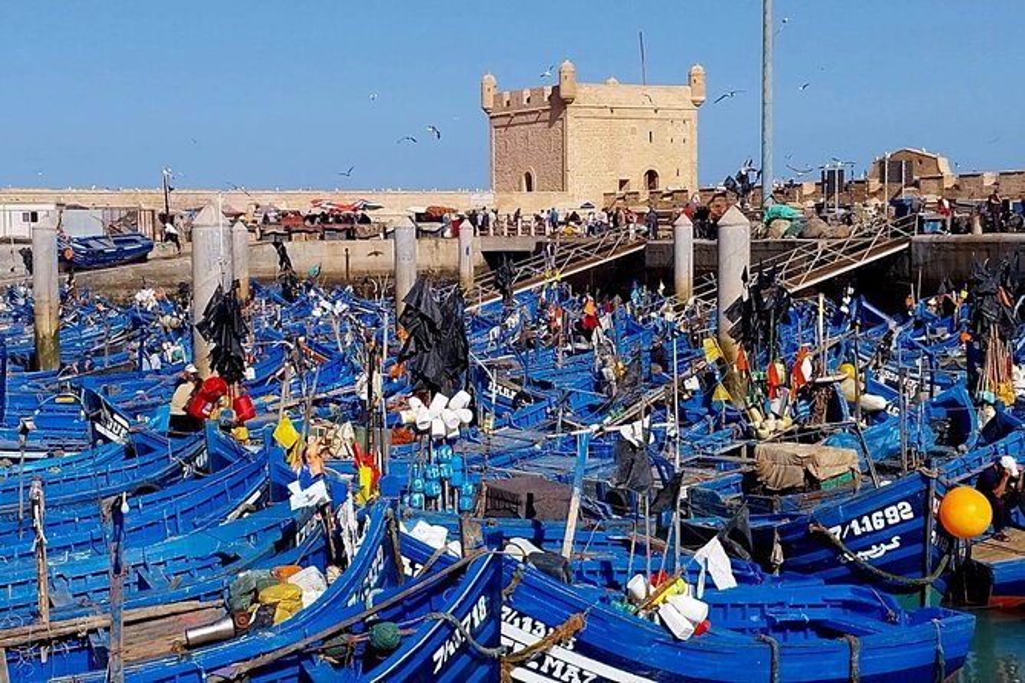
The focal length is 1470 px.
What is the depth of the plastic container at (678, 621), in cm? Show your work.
Endpoints: (659, 605), (690, 637)
Actual span ≈ 31.9 cm
Span in pixels = √((690 − 659)² + (637 − 605)²) = 45 px
Depth = focal length × actual span / span in pixels = 1470 × 31.9 / 45 = 1042.1 cm
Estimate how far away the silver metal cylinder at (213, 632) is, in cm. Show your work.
Endpoints: (184, 642), (235, 625)
Actual span ≈ 37.1 cm
Span in pixels = √((235 − 184)² + (642 − 625)²) = 54 px
Depth = focal length × actual span / span in pixels = 1470 × 37.1 / 54 = 1009.9 cm
